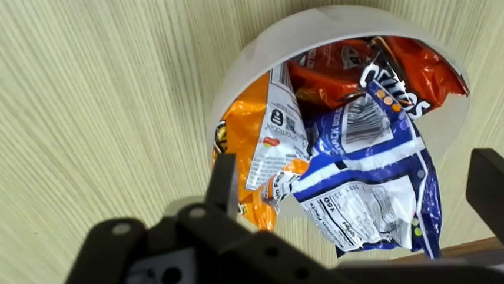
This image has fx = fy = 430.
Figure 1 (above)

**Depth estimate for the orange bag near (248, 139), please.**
11 in

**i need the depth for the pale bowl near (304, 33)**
10 in

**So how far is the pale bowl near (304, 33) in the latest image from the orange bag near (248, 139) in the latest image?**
3 in

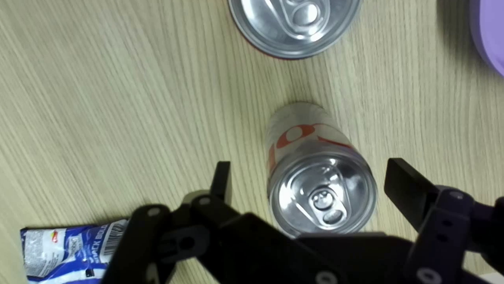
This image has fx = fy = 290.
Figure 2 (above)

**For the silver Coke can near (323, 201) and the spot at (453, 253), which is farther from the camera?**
the silver Coke can near (323, 201)

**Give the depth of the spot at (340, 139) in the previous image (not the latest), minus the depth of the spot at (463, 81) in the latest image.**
2 in

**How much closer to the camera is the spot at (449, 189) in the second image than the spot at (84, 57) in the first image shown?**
9 in

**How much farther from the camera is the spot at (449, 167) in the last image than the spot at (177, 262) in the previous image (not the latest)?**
6 in

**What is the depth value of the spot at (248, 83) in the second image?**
9 in

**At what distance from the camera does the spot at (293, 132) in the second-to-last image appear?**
11 in

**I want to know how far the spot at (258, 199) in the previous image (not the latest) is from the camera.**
11 in

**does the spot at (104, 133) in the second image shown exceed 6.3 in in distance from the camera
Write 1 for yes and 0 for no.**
1

